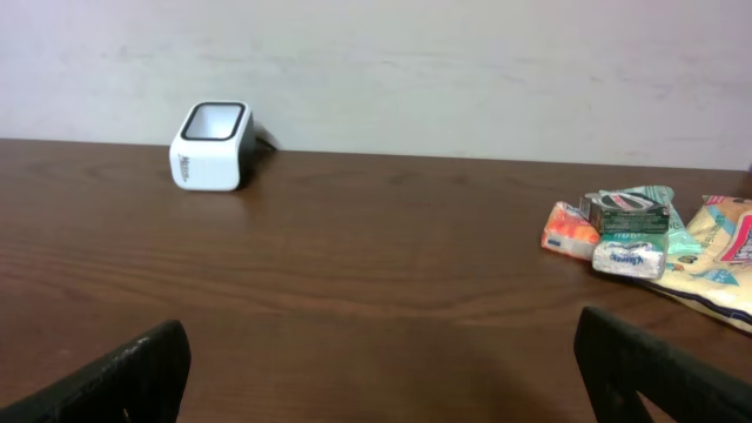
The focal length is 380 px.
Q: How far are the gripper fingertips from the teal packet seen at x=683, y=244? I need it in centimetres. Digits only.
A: 40.7
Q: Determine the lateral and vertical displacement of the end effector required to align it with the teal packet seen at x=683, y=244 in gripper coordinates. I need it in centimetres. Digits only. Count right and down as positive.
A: (30.1, 11.3)
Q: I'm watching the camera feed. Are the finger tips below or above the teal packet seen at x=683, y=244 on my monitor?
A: below
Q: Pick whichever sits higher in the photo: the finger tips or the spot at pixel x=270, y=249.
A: the spot at pixel x=270, y=249
